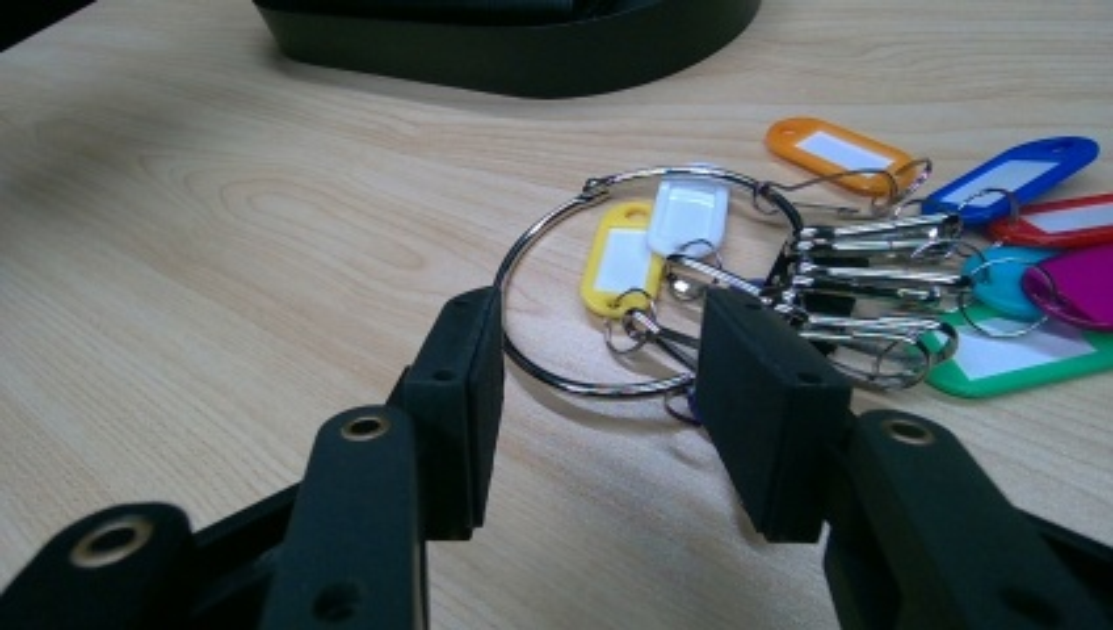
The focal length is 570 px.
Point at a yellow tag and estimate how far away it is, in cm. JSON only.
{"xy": [623, 263], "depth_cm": 16.5}
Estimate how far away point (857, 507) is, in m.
0.066
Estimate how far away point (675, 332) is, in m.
0.150
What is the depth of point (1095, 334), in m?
0.125
